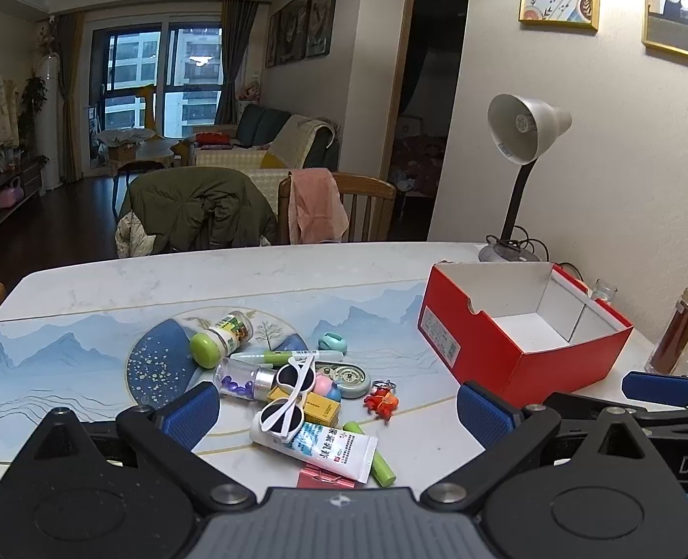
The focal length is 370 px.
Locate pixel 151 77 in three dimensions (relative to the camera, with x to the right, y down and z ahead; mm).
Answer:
(-2418, -2602, 3741)

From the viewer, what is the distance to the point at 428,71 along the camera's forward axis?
4477 mm

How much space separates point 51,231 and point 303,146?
2.303 metres

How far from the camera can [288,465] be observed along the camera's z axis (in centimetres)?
32.6

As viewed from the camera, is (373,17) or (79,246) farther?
(79,246)

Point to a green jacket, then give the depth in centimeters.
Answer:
(199, 215), 127.9 centimeters

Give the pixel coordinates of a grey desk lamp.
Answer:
[520, 165]

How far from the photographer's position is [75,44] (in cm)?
289.6

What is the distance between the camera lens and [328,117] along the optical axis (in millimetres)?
2315

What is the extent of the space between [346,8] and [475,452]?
8.170ft

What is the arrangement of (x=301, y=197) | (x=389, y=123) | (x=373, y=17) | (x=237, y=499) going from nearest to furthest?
(x=237, y=499) < (x=301, y=197) < (x=373, y=17) < (x=389, y=123)

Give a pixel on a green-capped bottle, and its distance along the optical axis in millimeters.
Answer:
[222, 339], 427 millimeters

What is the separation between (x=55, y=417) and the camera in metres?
0.072

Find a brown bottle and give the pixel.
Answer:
(678, 332)

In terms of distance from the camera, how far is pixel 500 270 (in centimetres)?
57.1

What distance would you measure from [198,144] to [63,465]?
3.674m

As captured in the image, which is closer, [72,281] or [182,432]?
[182,432]

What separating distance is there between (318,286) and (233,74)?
4542mm

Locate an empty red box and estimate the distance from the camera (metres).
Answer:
[525,335], 0.580 metres

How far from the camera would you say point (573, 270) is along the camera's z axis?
88.0 cm

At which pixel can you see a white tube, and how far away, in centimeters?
(318,446), 32.3 centimeters

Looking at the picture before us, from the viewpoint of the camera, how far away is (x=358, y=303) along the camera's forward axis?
60.8cm

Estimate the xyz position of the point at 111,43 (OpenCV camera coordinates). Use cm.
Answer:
(-290.1, -303.7, 326.2)
